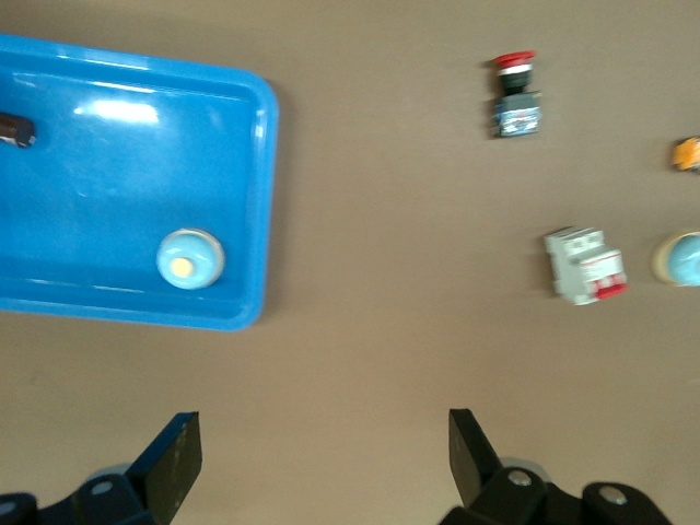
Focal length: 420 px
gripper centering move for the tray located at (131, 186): 22 centimeters left, 11 centimeters up
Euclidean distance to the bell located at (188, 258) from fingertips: 30 centimeters
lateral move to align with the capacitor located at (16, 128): 31 centimeters left
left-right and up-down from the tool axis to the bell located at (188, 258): 15 centimeters left, 4 centimeters up
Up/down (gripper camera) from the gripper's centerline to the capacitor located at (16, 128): Up
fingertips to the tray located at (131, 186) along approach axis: 29 centimeters
